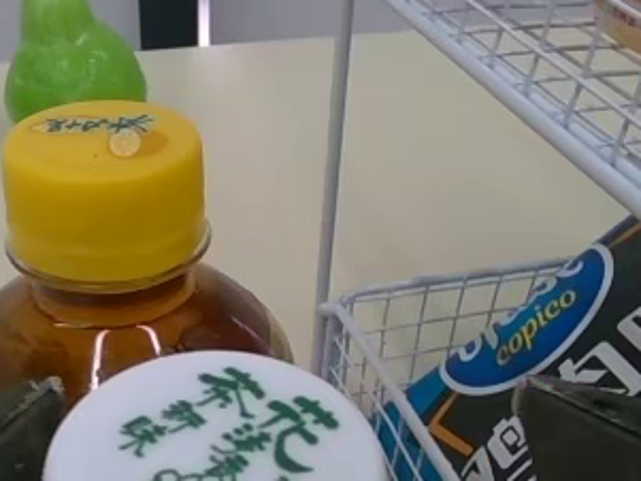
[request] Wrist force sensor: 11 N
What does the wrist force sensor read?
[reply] 11 N
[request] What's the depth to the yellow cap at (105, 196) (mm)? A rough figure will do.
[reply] 111
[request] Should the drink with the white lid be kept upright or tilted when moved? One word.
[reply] Upright
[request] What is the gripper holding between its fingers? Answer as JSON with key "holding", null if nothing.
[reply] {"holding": null}
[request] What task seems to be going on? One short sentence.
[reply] The gripper seems to be picking or placing drinks and snacks near a wire rack.
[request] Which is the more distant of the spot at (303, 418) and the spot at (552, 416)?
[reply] spot at (552, 416)
